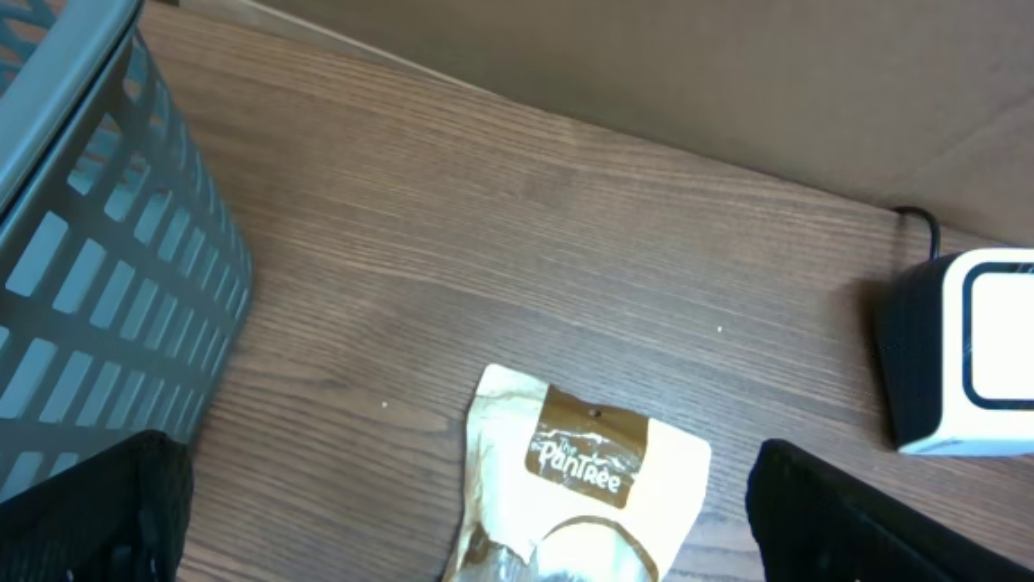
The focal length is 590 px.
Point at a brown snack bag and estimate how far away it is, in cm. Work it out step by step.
Pixel: (587, 475)
Opposite edges: (465, 472), (701, 508)
Size in the image = sqrt((701 - 465)**2 + (508 - 472)**2) = 239 px
Actual size ~ 14.9 cm
Distance from the camera = focal length * actual size / size in the image = 590 * 14.9 / 239 = 36.8 cm
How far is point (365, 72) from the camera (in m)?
0.49
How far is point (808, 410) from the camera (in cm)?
39.5
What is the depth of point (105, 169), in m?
0.19
